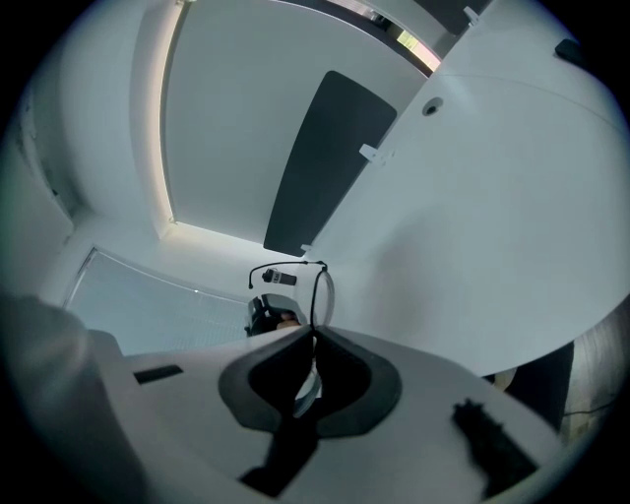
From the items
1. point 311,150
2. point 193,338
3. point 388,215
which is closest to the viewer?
point 388,215

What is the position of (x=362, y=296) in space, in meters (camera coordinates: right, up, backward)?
(0.115, -0.111, -0.346)

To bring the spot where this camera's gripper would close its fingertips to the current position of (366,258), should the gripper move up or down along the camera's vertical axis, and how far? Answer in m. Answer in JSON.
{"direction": "up", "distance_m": 0.035}

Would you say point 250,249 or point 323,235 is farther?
point 250,249

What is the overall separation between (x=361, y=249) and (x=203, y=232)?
106.7cm

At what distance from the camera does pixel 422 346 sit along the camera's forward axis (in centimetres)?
17.8

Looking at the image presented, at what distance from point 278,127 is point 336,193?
0.366m

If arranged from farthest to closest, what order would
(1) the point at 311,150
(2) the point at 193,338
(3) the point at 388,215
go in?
(2) the point at 193,338 > (1) the point at 311,150 > (3) the point at 388,215

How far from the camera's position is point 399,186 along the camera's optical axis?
310 millimetres

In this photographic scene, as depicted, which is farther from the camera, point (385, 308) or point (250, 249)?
point (250, 249)

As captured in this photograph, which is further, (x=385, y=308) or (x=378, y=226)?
(x=378, y=226)

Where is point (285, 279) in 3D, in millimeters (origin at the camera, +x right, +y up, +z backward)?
(-187, -172, -903)

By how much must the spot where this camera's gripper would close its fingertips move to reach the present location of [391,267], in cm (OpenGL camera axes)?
(16.4, 2.0, -18.2)

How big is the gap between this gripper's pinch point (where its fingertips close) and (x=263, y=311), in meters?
0.115

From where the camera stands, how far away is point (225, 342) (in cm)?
69.4

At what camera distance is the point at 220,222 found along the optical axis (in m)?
0.869

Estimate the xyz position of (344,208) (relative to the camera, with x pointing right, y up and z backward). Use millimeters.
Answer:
(108, 167, -552)

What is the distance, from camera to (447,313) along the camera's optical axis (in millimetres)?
164

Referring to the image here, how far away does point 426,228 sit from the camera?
0.230 meters

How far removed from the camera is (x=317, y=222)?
0.665 metres

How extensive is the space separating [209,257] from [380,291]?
101.8cm

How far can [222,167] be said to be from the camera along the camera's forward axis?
59.8cm

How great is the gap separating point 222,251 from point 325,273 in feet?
2.475

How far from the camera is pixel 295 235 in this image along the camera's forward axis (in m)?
0.725

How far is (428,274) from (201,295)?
1064 millimetres

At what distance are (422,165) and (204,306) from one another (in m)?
1.142

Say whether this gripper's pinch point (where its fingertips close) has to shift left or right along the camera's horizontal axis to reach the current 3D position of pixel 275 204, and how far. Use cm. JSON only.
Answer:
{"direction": "left", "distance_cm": 15.9}
